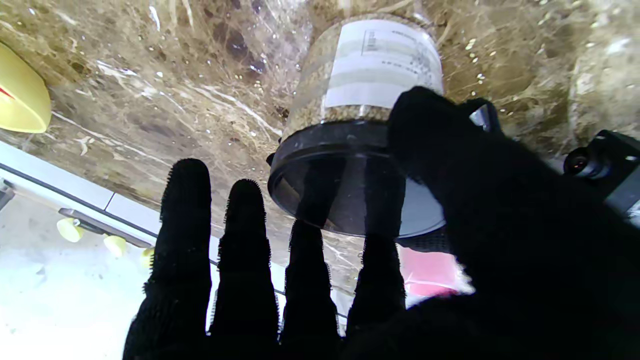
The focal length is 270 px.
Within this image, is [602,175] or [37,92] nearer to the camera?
[602,175]

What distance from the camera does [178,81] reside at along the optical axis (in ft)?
0.694

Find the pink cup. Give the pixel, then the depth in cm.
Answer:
(430, 272), 28.2 cm

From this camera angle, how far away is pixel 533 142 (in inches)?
7.66

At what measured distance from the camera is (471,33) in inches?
5.58

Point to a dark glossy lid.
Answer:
(339, 190)

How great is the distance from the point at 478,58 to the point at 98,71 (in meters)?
0.275

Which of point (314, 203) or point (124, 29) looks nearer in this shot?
point (314, 203)

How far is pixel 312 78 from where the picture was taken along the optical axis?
13.2 centimetres

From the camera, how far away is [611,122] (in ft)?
0.550

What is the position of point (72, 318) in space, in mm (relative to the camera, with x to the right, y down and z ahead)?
(-419, 246, 474)

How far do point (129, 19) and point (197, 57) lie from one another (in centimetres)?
4.4

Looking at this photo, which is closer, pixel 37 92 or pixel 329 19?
pixel 329 19

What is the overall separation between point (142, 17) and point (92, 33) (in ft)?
0.165

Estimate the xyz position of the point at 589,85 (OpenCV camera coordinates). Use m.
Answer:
(0.157, -0.053, 0.151)

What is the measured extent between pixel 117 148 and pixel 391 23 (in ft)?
1.129

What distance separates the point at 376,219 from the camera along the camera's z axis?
0.134m

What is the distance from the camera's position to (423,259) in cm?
28.9

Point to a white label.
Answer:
(380, 65)

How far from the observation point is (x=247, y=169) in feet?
1.031
